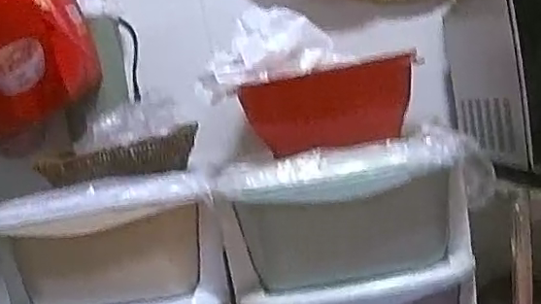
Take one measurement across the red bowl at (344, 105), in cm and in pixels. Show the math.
True span ≈ 23.7 cm
Edge pixels: (250, 123), (410, 93)
Span in the image = √((410 − 250)² + (123 − 93)²) = 163 px
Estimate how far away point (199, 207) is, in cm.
87.2
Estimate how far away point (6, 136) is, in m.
1.007
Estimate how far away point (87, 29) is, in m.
1.002
